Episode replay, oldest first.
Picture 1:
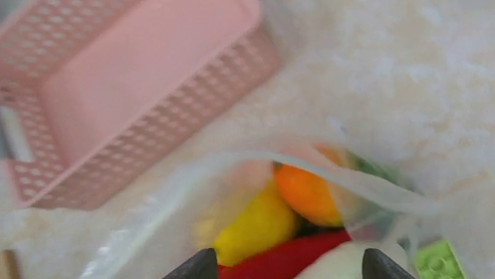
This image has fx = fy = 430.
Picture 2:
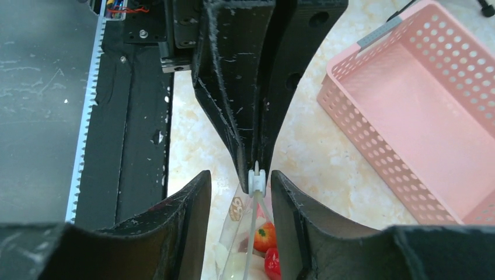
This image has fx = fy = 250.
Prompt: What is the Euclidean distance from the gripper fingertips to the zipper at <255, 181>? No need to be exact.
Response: 1 cm

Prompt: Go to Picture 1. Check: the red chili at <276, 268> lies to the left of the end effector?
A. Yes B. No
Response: A.

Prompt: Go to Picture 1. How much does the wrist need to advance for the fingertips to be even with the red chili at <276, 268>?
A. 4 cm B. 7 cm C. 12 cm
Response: B.

